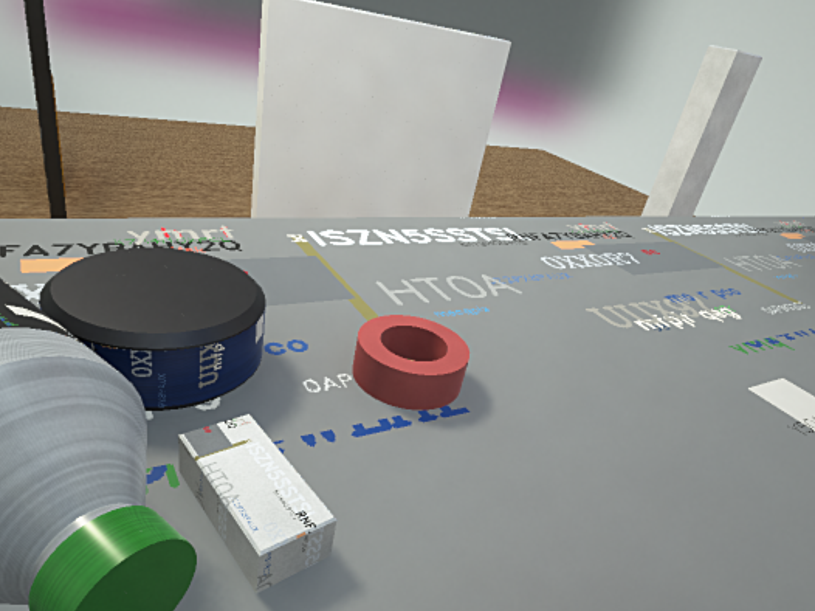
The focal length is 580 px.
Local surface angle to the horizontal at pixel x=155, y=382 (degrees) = 90
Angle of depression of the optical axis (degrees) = 26
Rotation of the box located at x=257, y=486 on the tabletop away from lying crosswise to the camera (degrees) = 50
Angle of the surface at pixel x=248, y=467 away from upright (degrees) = 90
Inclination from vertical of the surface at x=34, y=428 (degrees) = 57
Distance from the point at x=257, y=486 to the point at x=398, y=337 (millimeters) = 124
